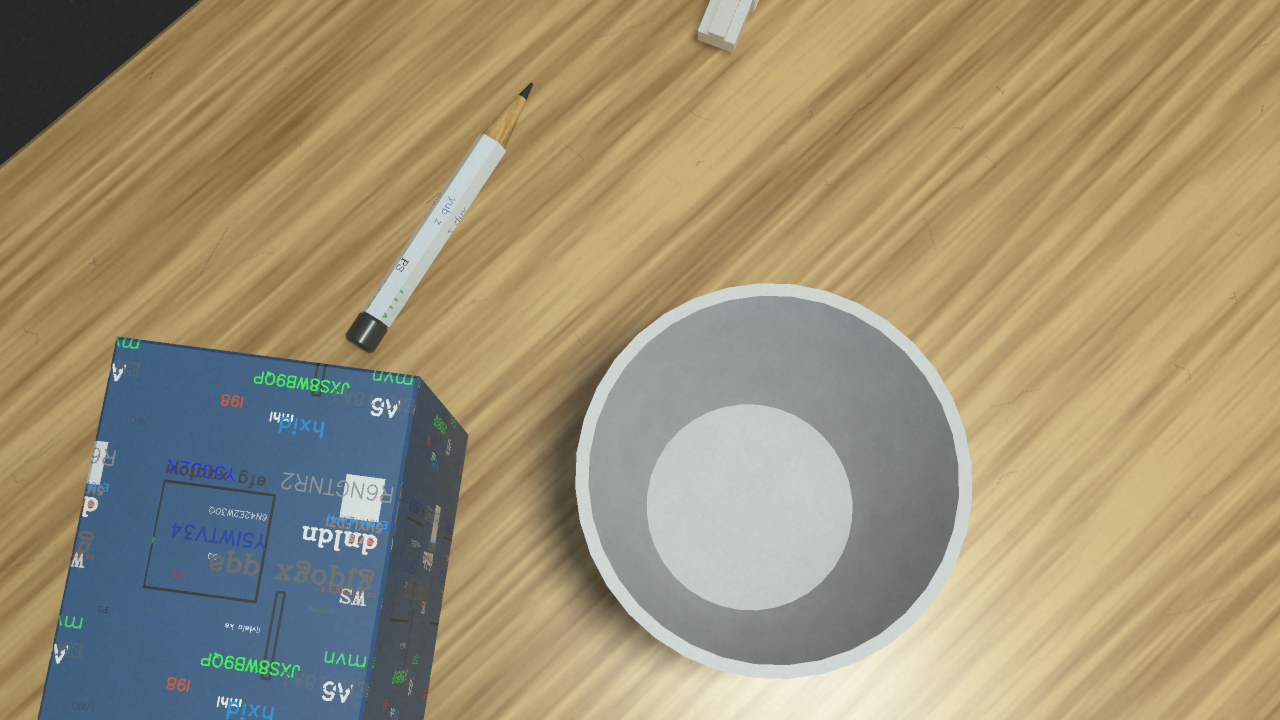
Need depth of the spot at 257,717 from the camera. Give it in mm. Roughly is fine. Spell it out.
three hundred three millimetres
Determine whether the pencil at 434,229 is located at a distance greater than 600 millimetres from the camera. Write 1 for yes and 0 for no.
0
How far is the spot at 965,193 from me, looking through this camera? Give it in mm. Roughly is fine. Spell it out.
four hundred twenty-two millimetres
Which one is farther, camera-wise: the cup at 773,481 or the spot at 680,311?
the cup at 773,481
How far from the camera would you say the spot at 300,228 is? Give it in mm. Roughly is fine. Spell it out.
four hundred twenty millimetres
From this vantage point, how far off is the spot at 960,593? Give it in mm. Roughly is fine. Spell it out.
four hundred millimetres
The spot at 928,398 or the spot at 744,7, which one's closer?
the spot at 928,398
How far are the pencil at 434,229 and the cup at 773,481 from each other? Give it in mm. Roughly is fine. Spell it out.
one hundred twenty millimetres
